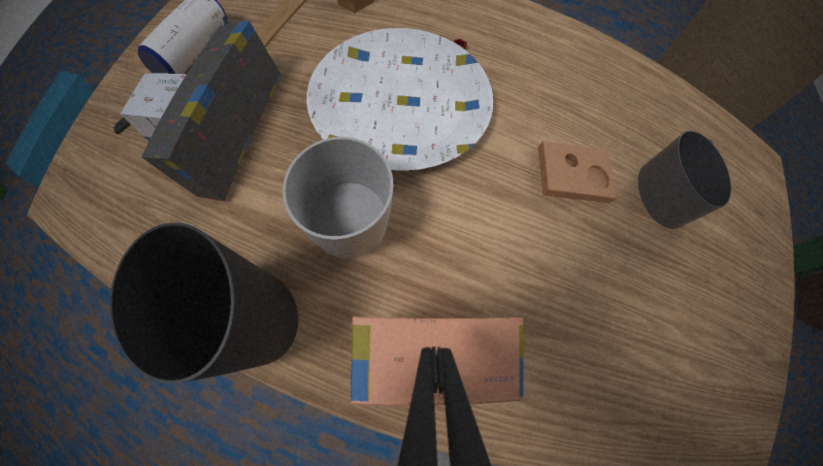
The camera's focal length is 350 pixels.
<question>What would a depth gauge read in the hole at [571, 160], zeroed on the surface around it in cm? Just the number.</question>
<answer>1.2</answer>
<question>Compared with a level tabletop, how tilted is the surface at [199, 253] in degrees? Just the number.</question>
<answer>89</answer>
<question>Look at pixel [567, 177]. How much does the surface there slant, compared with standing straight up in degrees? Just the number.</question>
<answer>90</answer>
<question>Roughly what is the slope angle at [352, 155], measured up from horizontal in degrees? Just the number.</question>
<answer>87</answer>
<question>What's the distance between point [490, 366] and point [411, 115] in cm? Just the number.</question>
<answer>26.8</answer>
